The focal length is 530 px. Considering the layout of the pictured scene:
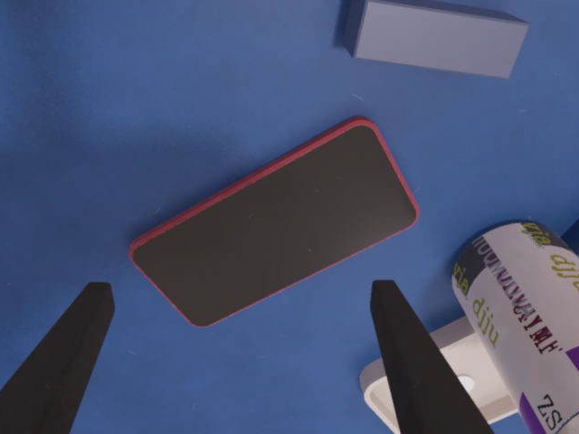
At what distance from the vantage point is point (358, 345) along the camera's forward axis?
0.345 meters

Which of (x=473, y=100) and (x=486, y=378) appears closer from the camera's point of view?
(x=473, y=100)

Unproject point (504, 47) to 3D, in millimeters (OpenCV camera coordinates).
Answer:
(89, -70, 222)

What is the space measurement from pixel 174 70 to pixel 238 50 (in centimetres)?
3.1

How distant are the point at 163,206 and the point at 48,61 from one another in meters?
0.089

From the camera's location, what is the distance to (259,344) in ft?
1.108

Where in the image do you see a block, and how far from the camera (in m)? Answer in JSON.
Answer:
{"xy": [435, 36], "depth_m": 0.217}

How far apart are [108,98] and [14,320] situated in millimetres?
156

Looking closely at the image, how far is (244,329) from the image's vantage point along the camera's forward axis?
0.330 metres

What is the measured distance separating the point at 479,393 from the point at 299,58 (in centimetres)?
26.9

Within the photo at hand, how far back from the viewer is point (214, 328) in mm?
327

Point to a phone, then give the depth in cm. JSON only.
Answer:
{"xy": [279, 224], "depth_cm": 28.1}

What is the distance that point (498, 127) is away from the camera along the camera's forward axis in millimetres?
271

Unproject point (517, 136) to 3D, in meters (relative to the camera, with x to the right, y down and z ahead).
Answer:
(0.116, -0.041, 0.274)

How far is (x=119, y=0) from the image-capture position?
0.734 feet

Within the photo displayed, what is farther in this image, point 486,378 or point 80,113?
point 486,378

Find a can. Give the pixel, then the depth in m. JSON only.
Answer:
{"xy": [555, 334], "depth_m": 0.233}

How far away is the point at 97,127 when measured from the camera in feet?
0.828

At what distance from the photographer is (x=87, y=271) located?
29.7 centimetres
